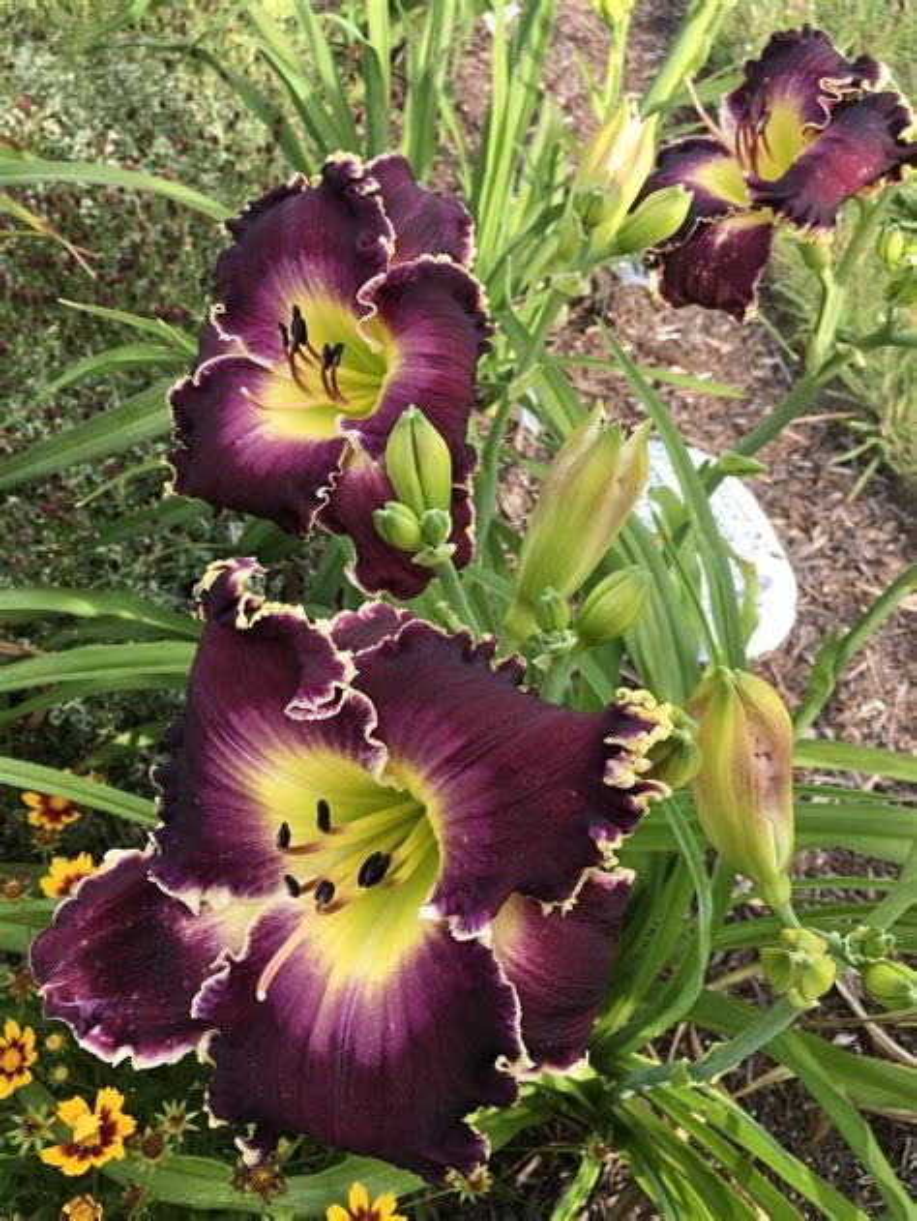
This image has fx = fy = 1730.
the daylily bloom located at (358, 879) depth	0.371 m
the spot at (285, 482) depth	0.461 m
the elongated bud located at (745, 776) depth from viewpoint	0.369 m
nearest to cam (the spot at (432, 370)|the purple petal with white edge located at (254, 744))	the purple petal with white edge located at (254, 744)
